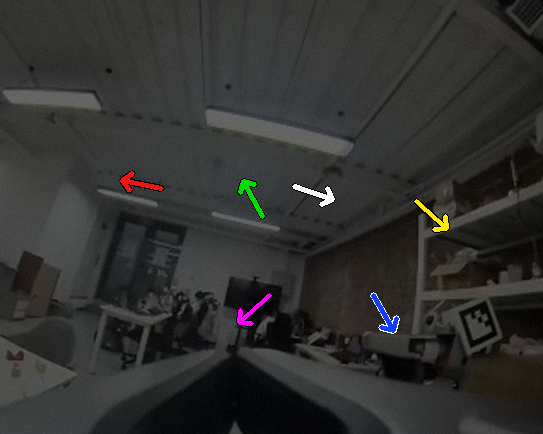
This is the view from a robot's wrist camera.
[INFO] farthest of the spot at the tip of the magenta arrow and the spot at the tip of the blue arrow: spot at the tip of the magenta arrow
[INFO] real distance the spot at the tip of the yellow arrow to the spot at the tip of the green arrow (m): 2.89
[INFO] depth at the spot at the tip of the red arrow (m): 4.48
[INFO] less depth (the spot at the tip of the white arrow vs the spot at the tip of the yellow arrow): spot at the tip of the yellow arrow
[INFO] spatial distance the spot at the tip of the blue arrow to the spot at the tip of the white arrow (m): 2.03
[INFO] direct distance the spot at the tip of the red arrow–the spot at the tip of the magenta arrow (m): 3.91
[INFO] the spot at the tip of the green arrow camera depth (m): 3.90
